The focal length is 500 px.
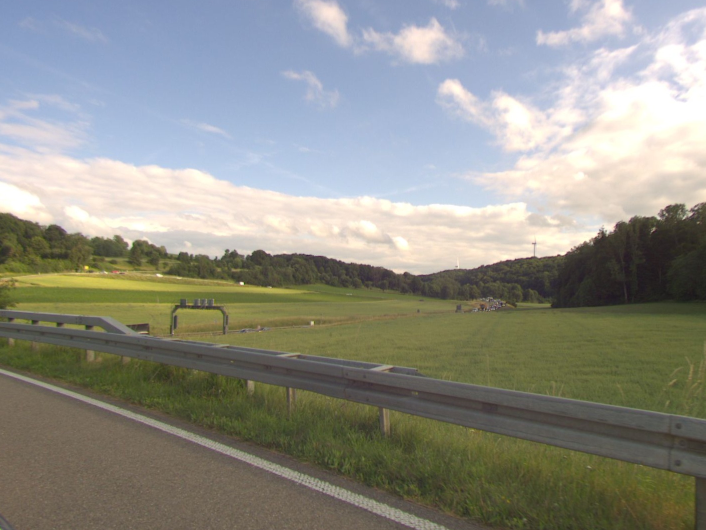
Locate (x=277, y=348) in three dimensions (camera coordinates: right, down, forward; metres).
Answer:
(-8.87, 9.71, 60.02)

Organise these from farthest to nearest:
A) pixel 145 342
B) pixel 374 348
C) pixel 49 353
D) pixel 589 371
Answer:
pixel 374 348 → pixel 589 371 → pixel 49 353 → pixel 145 342

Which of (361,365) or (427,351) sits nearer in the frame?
(361,365)

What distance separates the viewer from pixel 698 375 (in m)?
37.3

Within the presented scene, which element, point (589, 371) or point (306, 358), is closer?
point (589, 371)

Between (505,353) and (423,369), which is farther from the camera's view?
(505,353)

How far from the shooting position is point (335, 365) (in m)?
45.8

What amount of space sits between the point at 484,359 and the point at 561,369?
23.1 feet

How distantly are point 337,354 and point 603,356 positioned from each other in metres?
26.9

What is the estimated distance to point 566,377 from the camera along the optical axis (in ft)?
125

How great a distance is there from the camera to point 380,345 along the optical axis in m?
59.4

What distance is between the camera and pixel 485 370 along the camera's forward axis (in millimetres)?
40899

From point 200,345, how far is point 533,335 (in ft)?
153

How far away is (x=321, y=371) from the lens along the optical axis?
41.0m

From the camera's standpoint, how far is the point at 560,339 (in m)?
65.6

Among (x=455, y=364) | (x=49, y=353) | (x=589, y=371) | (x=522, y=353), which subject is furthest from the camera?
(x=522, y=353)

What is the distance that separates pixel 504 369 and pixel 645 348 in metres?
25.8

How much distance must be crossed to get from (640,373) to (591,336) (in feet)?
105

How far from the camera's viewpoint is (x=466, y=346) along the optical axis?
58993 mm

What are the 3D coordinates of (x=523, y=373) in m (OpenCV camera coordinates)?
(13.84, 8.54, 39.35)

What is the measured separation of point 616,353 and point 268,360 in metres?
35.7

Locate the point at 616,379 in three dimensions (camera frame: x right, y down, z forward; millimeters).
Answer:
(19816, 8371, 35991)

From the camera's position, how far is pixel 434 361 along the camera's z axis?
1854 inches
